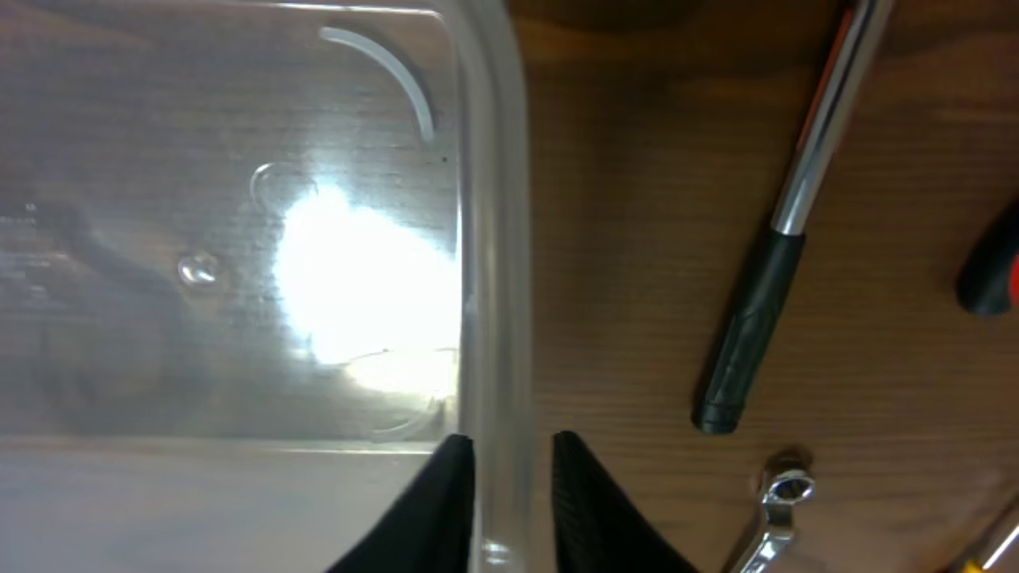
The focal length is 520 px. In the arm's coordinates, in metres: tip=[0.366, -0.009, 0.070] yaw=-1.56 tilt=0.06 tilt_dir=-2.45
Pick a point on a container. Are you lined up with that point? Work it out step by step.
Container: pixel (266, 233)
Where the gripper would land: (496, 276)
Offset right in the image ~ -0.072 m
Offset up in the image ~ 0.015 m
Image right, in the arm's axes = (cos(yaw), sin(yaw)) = (cos(-1.56), sin(-1.56)) = (0.011, -1.000)
Image up, in the arm's axes = (-sin(yaw), cos(yaw)) = (1.000, 0.011)
Move = offset right * image right + offset up * image up = -0.072 * (0.011, -1.000) + 0.015 * (1.000, 0.011) = (0.014, 0.072) m
Target = tip + move = (0.366, -0.009) + (0.014, 0.072) = (0.380, 0.063) m
Distance to move = sqrt(0.014**2 + 0.072**2) = 0.073 m
Lined up (within 0.02 m)? 0.073 >= 0.02, so no
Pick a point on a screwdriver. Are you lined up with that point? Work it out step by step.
Screwdriver: pixel (761, 288)
Where the gripper would land: (496, 276)
Offset right in the image ~ 0.083 m
Offset up in the image ~ 0.000 m
Image right, in the arm's axes = (cos(yaw), sin(yaw)) = (cos(-1.56), sin(-1.56)) = (0.011, -1.000)
Image up, in the arm's axes = (-sin(yaw), cos(yaw)) = (1.000, 0.011)
Move = offset right * image right + offset up * image up = 0.083 * (0.011, -1.000) + 0.000 * (1.000, 0.011) = (0.001, -0.083) m
Target = tip + move = (0.366, -0.009) + (0.001, -0.083) = (0.367, -0.092) m
Distance to move = sqrt(0.001**2 + (-0.083)**2) = 0.083 m
Lined up (within 0.02 m)? 0.083 >= 0.02, so no
